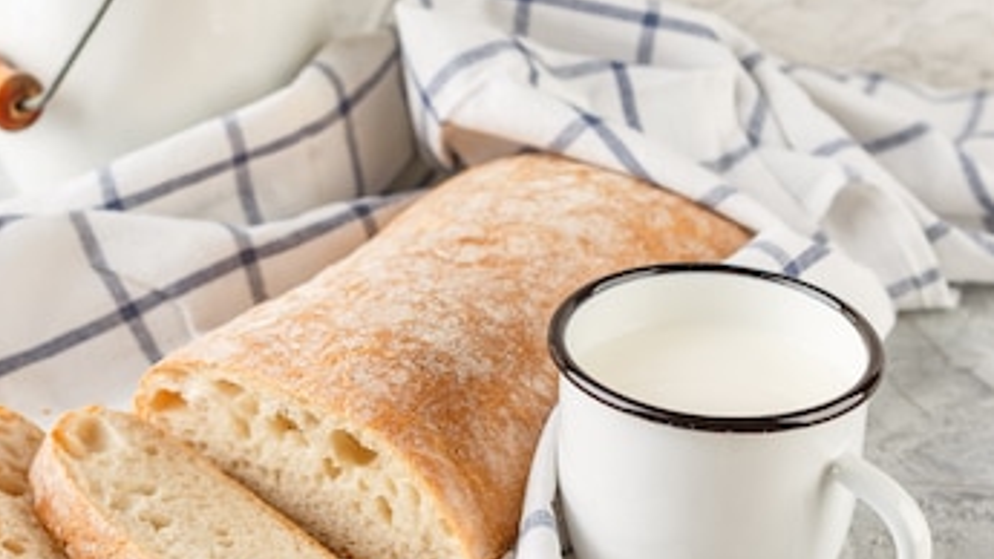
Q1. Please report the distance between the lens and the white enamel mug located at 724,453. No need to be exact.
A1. 30 in

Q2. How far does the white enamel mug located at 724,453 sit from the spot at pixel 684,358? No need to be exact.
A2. 2 in

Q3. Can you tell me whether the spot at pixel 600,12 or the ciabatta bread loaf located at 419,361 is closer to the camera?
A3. The ciabatta bread loaf located at 419,361

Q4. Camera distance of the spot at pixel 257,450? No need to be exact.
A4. 33 in

